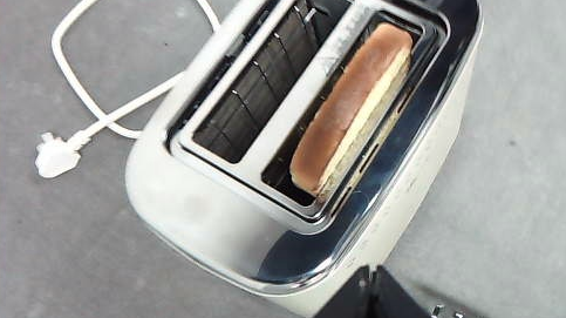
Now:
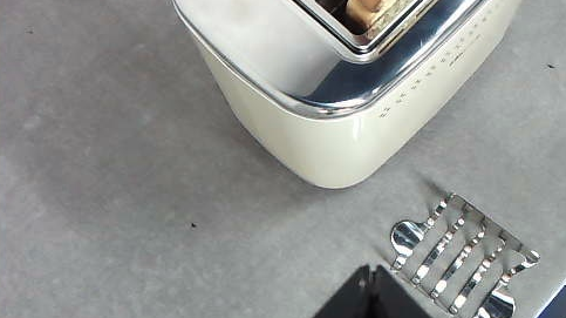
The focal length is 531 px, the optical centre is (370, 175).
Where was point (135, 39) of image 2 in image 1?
[117, 207]
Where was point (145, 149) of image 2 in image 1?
[144, 314]
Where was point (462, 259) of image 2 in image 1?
out of view
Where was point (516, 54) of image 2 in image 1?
[477, 139]
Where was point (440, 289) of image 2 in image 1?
out of view
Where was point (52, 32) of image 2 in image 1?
[39, 217]
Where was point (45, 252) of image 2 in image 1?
out of view
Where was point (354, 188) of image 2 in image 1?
hidden
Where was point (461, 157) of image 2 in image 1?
[446, 253]
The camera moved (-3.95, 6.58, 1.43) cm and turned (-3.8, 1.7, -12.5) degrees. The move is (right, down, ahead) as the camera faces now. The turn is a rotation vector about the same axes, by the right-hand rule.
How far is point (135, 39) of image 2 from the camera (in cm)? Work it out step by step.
Same point in image 1: (117, 207)
Lens distortion: small
With the camera's turn undone = (117, 207) rotated by (3.8, -1.7, 12.5) degrees = (100, 114)
Disparity in y = 114 − 39 = 75 px
Pixels from centre = 114 − 175 = -61 px
Depth = (focal length × move down − pixels from centre × move ahead) / disparity = (531 × 6.58 − (-61) × 1.43) / 75 = (3493.98 − (-87.23)) / 75 = 3581.21 / 75 = 47.7 cm
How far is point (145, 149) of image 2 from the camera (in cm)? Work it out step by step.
Same point in image 1: (144, 314)
Lens distortion: small
With the camera's turn undone = (144, 314) rotated by (3.8, -1.7, 12.5) degrees = (107, 225)
Disparity in y = 225 − 149 = 76 px
Pixels from centre = 225 − 175 = 50 px
Depth = (focal length × move down − pixels from centre × move ahead) / disparity = (531 × 6.58 − 50 × 1.43) / 76 = (3493.98 − 71.5) / 76 = 3422.48 / 76 = 45.0 cm
